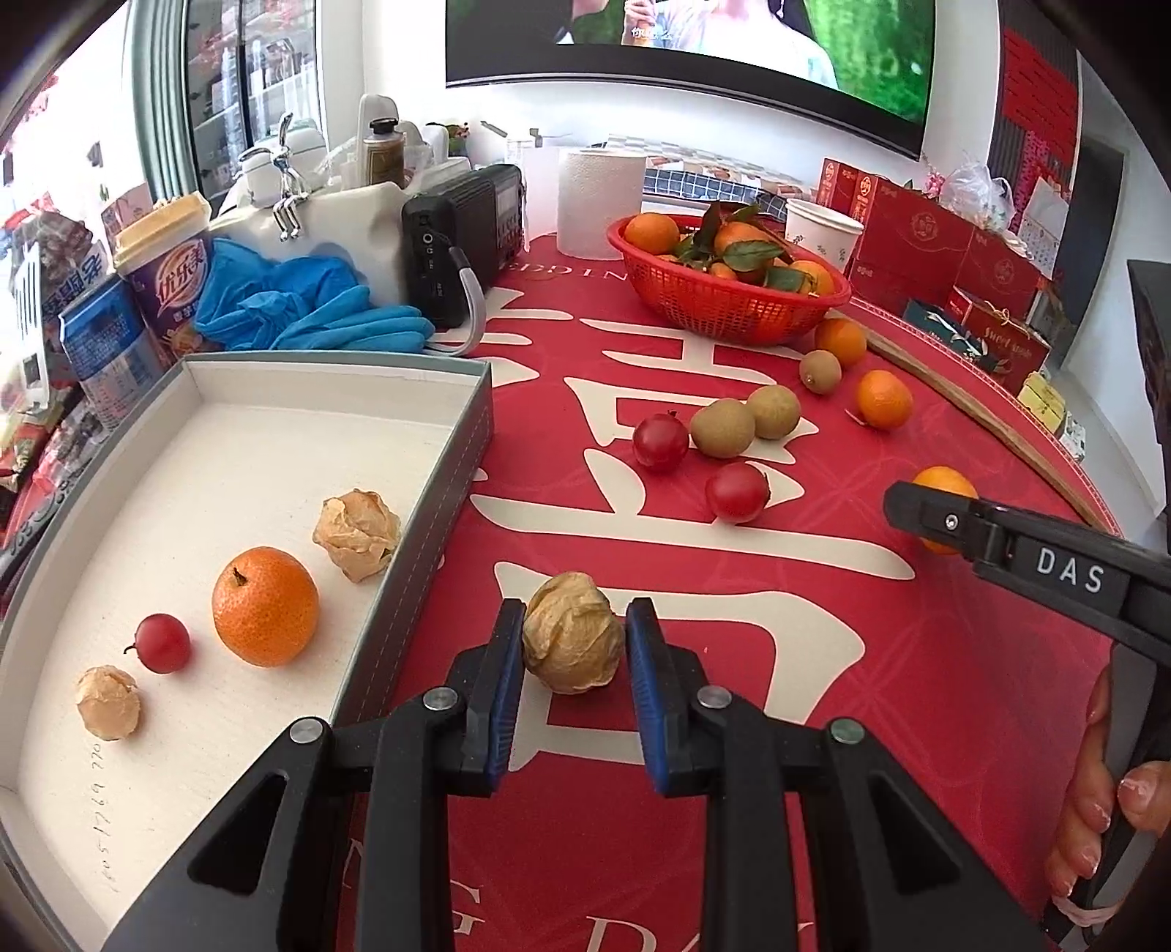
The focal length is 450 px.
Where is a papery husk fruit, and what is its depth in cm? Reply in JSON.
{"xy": [571, 633], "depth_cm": 10.3}
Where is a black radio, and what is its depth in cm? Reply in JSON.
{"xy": [460, 242], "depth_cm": 22.7}
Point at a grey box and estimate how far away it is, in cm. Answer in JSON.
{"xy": [410, 556], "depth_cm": 12.3}
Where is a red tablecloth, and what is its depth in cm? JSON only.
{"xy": [841, 645], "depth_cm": 13.3}
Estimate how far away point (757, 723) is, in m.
0.068
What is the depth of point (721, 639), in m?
0.137
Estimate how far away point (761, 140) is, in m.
1.193
